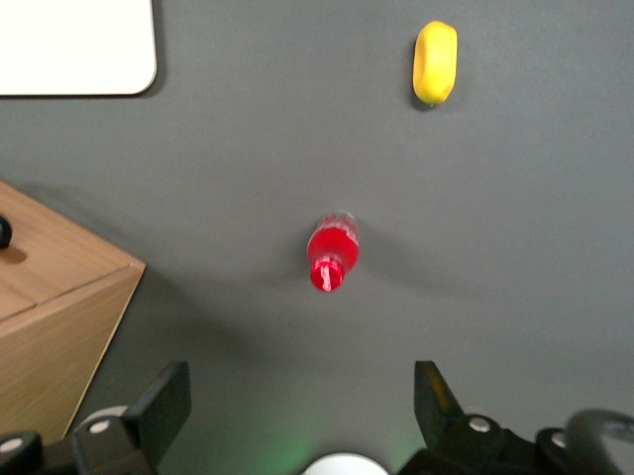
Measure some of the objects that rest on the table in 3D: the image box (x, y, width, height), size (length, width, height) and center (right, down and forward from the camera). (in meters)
- red bottle: [307, 213, 52, 79], [0.046, 0.042, 0.186], [0.019, 0.004, 0.397] m

